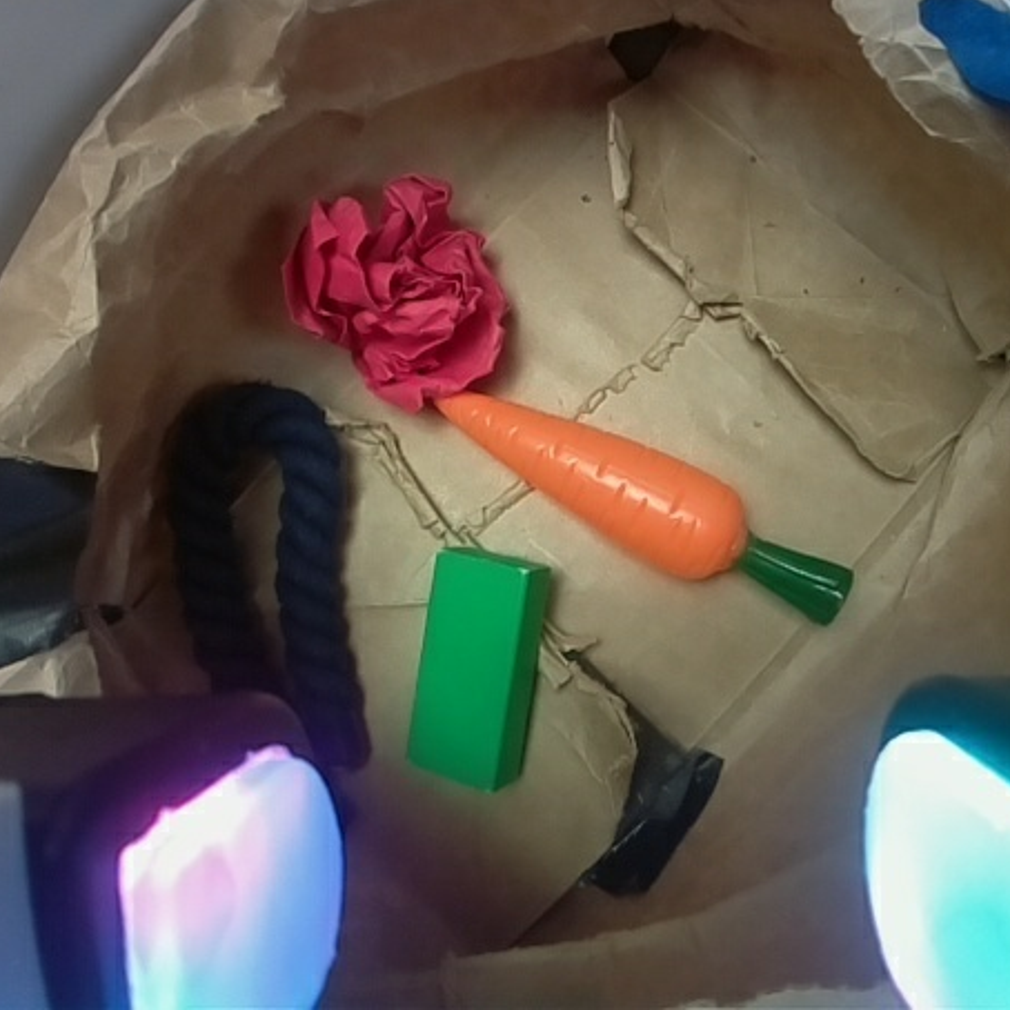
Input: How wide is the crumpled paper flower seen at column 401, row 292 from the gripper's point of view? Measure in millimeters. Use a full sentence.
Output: For the crumpled paper flower seen at column 401, row 292, the width is 54 millimeters.
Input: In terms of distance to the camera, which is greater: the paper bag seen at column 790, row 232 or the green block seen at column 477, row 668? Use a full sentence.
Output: Of the paper bag seen at column 790, row 232 and the green block seen at column 477, row 668, the one with the larger depth is the paper bag.
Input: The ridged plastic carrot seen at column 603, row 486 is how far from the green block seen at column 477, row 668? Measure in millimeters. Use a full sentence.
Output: The straight-line distance between the green block seen at column 477, row 668 and the ridged plastic carrot seen at column 603, row 486 is 60 millimeters.
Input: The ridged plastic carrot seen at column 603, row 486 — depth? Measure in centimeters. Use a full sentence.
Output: In this image, the depth of the ridged plastic carrot seen at column 603, row 486 is roughly 20 centimeters.
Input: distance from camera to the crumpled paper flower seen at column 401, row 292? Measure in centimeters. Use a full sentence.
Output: Measured from the camera, the crumpled paper flower seen at column 401, row 292 is 19 centimeters away.
